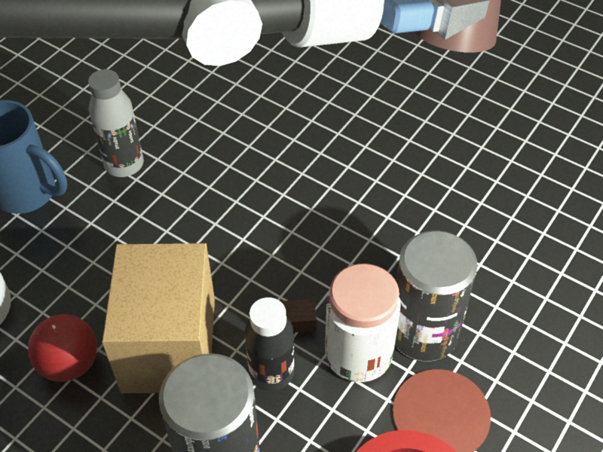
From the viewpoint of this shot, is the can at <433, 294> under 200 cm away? Yes.
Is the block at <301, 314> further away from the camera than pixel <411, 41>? No.
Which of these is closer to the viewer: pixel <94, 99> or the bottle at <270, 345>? The bottle at <270, 345>.
